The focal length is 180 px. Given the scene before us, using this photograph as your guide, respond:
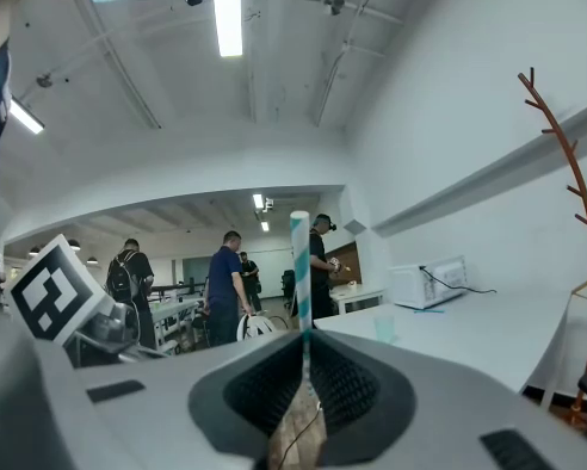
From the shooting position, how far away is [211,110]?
222.2 cm

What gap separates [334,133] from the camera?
2469mm

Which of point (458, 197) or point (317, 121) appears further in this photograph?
point (317, 121)

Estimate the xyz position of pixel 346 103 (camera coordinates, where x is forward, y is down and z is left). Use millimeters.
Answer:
(2055, -1777, -688)

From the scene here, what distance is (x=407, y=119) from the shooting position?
1253 millimetres

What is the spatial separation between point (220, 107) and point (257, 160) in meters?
1.033

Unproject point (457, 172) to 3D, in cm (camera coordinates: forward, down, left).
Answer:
(88.2, -42.3, -106.0)

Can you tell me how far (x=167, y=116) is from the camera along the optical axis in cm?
211.2

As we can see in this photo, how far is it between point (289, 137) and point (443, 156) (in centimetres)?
195.2

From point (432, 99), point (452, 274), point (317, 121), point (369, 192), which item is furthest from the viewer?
point (317, 121)

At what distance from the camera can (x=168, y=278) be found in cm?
517.9

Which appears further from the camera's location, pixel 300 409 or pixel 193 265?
pixel 193 265

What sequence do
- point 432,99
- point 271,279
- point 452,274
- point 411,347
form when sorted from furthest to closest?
point 271,279 → point 432,99 → point 452,274 → point 411,347

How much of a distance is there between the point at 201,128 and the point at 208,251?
4058 mm

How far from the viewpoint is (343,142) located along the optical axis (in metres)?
2.450

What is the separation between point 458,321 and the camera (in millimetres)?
531

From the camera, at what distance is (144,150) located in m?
2.124

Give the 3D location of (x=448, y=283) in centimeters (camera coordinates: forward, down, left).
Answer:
(78.6, 26.5, -86.1)

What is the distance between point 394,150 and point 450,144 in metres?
0.642

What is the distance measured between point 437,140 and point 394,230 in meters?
1.076

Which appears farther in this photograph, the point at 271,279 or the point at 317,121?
the point at 271,279

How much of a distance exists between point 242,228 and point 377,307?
4.813 metres

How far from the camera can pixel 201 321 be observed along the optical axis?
2346 millimetres
